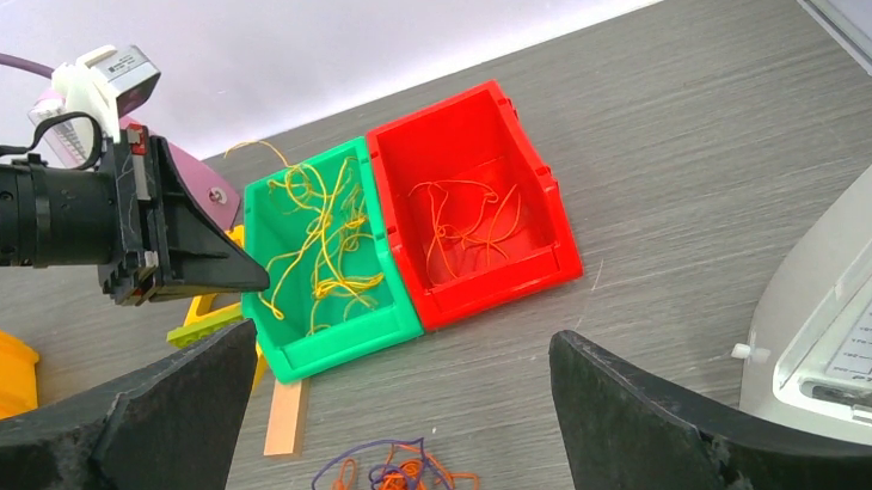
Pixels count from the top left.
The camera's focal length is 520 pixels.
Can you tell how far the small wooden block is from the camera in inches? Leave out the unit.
15.6
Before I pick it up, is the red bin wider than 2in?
yes
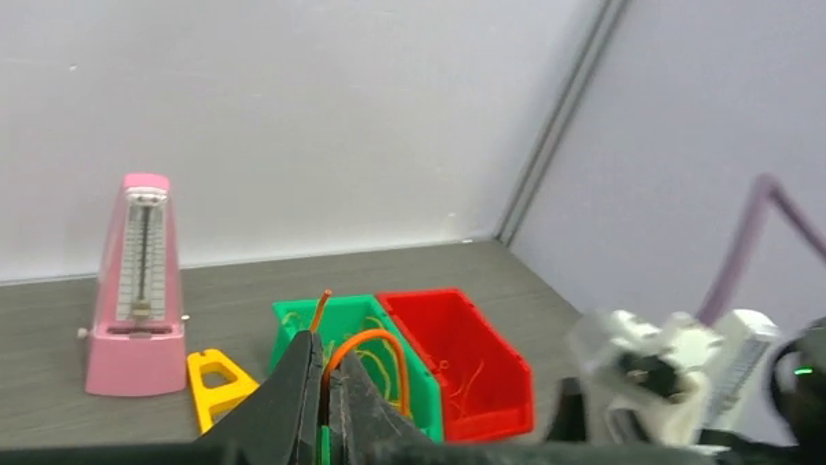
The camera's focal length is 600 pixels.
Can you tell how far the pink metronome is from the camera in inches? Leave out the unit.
20.5
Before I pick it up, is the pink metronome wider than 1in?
yes
